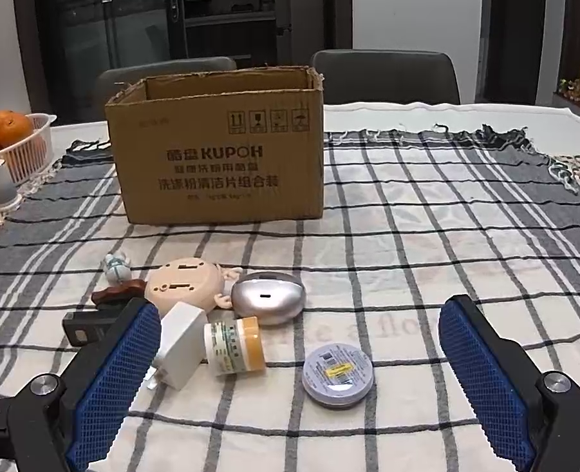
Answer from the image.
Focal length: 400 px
the surface at (x=201, y=246) depth estimate (centimeters):
42.3
less depth (the surface at (x=76, y=395) vs the surface at (x=134, y=354)):
surface at (x=76, y=395)
depth reading for the surface at (x=132, y=273) (centimeters):
38.9
depth reading for the surface at (x=449, y=261) (centimeters):
38.2
the surface at (x=390, y=55)/the surface at (x=66, y=249) closer to camera:
surface at (x=66, y=249)
real distance the surface at (x=390, y=55) to the surface at (x=134, y=354) (centimeters):
93.8
